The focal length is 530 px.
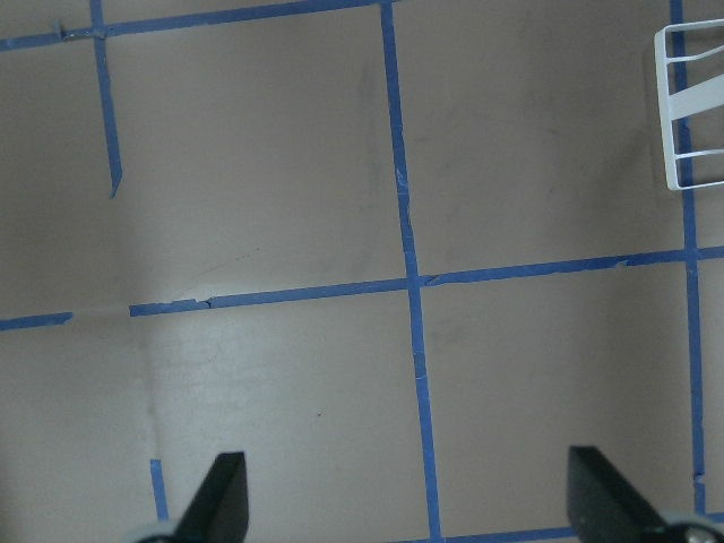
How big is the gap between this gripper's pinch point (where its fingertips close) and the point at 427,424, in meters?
0.318

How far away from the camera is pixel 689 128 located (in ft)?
1.424

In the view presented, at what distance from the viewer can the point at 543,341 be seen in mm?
456

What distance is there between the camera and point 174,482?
476 mm

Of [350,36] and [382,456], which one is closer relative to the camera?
[350,36]

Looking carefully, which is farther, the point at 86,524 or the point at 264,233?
the point at 86,524

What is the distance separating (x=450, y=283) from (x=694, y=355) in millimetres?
220

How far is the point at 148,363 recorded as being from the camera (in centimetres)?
46.6

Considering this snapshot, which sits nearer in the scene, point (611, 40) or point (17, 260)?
point (611, 40)

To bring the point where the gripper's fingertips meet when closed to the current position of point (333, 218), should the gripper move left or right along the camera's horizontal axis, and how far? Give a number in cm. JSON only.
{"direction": "left", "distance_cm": 3.8}

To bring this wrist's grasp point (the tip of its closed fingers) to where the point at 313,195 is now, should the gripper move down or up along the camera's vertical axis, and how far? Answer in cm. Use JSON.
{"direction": "up", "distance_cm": 12.3}

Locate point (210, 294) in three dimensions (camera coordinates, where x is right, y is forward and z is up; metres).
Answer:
(-0.134, 0.459, -0.020)

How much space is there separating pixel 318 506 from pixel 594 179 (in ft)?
1.228

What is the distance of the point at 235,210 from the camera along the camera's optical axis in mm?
451

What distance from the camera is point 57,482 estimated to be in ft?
1.571

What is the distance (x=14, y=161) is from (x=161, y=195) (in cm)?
13.1

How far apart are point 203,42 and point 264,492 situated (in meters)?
0.395

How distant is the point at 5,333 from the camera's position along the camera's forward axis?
466mm

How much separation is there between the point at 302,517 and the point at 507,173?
354mm

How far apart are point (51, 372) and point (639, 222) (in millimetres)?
529

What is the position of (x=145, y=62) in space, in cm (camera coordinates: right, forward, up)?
(-18.4, 44.1, 17.5)

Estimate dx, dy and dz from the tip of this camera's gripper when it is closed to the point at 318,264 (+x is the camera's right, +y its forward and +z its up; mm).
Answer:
(-51, 294, 64)

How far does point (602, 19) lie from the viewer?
428 mm

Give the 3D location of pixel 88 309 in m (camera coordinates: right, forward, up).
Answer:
(-0.243, 0.463, -0.033)

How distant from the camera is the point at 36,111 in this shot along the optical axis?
0.447 meters
